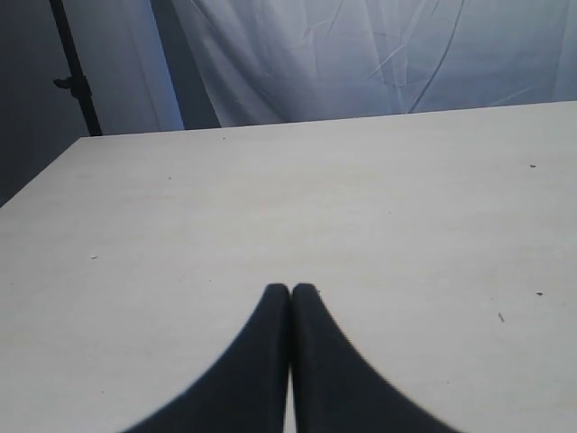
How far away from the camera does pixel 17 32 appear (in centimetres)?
101.9

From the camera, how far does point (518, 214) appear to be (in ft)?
1.44

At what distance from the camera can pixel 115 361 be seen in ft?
1.11

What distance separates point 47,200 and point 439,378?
49.6cm

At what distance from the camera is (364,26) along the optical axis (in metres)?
0.77

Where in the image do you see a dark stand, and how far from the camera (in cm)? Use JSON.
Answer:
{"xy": [75, 76], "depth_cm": 79.0}

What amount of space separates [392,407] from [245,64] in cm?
88.2

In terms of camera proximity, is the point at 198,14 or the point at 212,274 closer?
the point at 212,274

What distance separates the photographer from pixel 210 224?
480mm

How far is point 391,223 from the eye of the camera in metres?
0.45

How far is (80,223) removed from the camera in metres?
0.51

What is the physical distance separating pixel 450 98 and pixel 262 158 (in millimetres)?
418

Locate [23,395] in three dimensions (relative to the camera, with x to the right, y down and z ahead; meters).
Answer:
(-0.188, 0.142, 0.319)

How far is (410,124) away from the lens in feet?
2.13

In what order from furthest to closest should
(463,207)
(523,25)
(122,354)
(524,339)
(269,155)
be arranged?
(523,25) → (269,155) → (463,207) → (122,354) → (524,339)

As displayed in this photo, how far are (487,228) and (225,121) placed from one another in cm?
72.2

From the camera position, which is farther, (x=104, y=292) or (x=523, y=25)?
(x=523, y=25)

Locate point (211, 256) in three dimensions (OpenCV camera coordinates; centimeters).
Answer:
(-7.4, 5.9, 43.3)
